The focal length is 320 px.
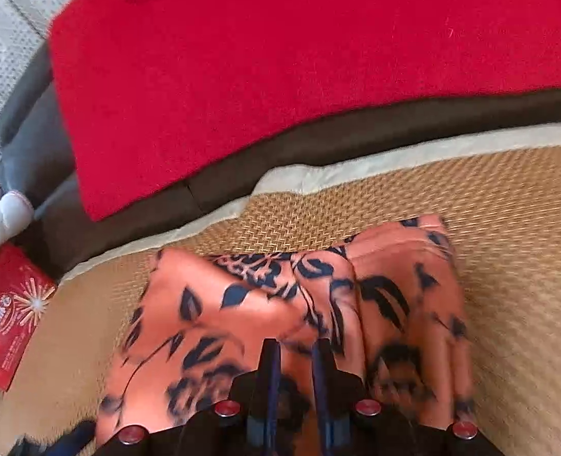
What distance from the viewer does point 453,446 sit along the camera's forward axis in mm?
55

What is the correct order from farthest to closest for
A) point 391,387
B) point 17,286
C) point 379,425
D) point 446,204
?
point 17,286
point 446,204
point 391,387
point 379,425

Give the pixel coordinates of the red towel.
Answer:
(310, 46)

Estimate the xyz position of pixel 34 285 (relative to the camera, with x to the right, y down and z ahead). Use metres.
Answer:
(-0.579, 0.117, 0.564)

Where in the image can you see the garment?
[263, 306]

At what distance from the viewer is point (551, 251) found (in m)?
0.166

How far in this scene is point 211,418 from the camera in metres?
0.070

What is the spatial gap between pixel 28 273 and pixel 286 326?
0.728 m

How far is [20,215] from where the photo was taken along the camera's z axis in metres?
0.525

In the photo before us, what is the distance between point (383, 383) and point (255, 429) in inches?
2.97

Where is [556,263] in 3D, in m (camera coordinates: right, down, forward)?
(0.195, 0.019, 0.158)

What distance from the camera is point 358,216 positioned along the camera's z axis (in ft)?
0.914

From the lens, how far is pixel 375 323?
0.144 metres

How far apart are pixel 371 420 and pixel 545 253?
199 mm

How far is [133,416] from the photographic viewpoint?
113mm

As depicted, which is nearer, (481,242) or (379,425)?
(379,425)

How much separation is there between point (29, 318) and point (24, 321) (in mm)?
17

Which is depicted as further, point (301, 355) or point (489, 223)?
point (489, 223)

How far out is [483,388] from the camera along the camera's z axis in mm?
142
